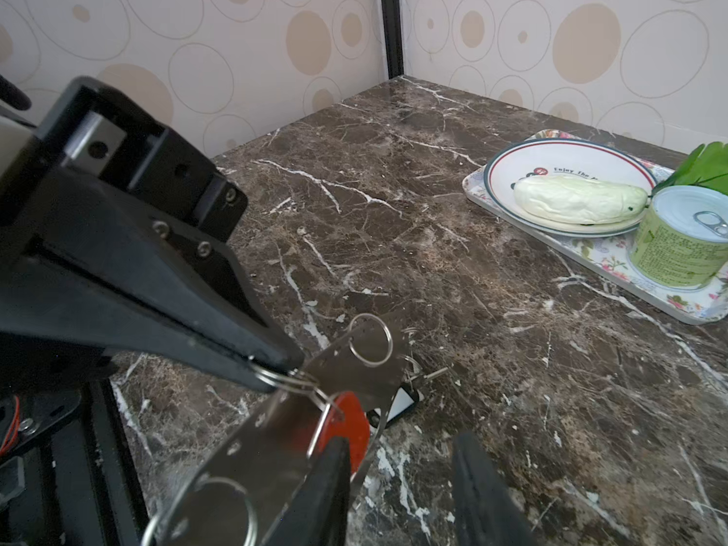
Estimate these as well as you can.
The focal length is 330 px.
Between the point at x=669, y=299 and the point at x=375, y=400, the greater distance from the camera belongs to the point at x=669, y=299.
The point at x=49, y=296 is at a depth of 104mm.
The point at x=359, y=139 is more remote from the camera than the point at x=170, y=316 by 480mm.
